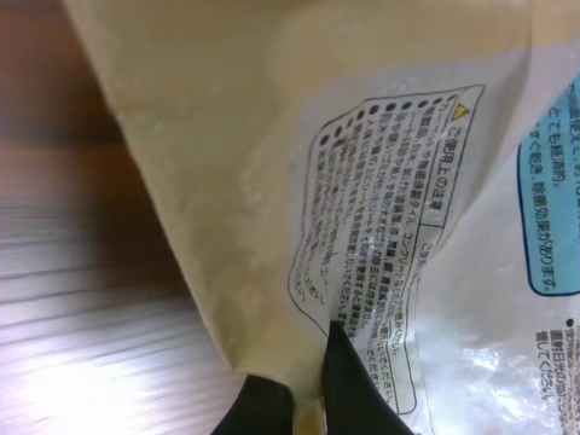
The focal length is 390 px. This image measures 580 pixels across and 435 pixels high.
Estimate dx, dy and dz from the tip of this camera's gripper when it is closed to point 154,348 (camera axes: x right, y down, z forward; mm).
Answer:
(-37, 0, 9)

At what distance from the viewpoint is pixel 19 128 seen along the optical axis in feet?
0.270

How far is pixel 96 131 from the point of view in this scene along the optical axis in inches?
3.43

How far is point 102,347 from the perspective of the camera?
0.099 m

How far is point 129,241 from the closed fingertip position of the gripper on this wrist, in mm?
49

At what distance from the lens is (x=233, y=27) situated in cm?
9.0

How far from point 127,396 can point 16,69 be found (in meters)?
0.083

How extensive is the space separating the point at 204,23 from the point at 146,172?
3.7cm

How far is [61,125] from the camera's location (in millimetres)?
85

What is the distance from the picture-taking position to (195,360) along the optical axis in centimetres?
10.9

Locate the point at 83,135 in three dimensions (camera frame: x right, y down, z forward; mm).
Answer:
(-45, -18, 87)

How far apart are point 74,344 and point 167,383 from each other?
0.087 ft

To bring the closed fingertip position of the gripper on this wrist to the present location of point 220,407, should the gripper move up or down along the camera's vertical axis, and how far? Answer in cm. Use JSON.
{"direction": "down", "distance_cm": 2.2}

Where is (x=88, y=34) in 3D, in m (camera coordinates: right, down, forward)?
(-0.042, -0.039, 0.082)

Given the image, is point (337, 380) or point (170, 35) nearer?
point (337, 380)

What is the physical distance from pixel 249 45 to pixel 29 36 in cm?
4.5

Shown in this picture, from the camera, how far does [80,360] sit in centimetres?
9.8

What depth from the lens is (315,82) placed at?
100 mm

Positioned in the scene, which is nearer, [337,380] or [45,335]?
[337,380]

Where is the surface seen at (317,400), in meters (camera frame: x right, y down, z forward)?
(0.004, 0.030, 0.063)

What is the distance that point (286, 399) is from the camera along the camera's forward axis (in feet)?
0.203

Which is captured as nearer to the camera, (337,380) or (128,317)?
(337,380)

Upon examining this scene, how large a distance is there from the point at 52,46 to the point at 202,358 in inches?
3.29

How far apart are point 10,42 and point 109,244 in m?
0.046
